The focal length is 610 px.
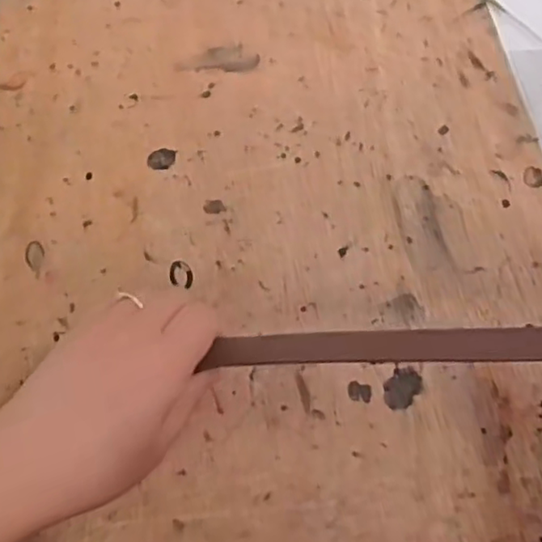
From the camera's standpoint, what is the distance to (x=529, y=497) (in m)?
0.364

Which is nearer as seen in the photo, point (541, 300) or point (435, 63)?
point (541, 300)

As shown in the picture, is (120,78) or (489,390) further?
(120,78)

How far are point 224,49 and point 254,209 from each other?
141 millimetres

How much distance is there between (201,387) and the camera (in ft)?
1.033

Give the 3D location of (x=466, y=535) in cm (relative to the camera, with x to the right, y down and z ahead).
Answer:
(10.2, 13.5, 35.3)

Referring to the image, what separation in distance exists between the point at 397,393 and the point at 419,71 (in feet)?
0.799

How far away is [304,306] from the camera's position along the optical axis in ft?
1.268

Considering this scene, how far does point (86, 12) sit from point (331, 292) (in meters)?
0.296

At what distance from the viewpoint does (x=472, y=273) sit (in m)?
0.405

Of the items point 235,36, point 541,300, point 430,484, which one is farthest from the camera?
point 235,36

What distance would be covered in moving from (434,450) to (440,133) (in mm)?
216

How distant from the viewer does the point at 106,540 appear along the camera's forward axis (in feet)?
1.101

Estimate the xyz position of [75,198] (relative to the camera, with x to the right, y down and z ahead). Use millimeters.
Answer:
(-131, -50, 399)

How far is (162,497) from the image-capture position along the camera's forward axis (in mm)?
344

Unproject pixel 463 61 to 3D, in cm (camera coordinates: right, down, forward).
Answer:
(15.1, -16.6, 46.8)

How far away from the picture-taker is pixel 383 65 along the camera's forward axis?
460 millimetres

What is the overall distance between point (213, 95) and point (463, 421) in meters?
0.269

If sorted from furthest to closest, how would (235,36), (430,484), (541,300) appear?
(235,36) → (541,300) → (430,484)

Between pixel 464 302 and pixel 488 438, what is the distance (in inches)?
3.13

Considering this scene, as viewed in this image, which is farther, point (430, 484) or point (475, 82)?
point (475, 82)

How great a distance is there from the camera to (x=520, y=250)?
1.357 feet

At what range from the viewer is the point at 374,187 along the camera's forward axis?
420 millimetres
